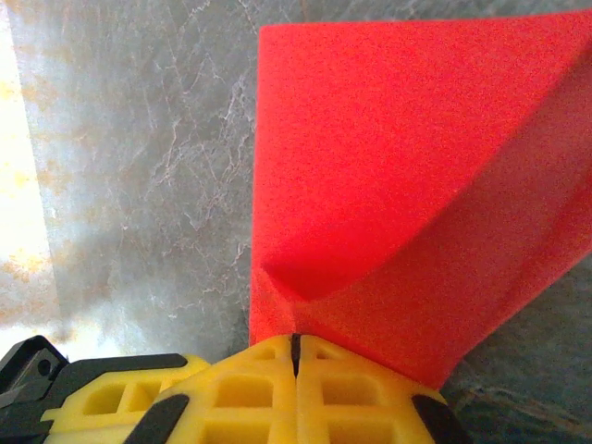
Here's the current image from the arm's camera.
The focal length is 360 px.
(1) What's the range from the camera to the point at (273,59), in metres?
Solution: About 0.085 m from the camera.
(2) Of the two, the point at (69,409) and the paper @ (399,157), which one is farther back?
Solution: The point at (69,409) is further away.
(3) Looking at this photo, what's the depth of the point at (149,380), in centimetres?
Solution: It's roughly 11.2 cm from the lens.
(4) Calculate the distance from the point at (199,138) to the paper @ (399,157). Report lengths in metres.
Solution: Around 0.084 m, point to point.
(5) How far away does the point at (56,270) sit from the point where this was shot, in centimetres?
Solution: Depth: 53.3 cm.
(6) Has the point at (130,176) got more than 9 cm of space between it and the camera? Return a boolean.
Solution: true
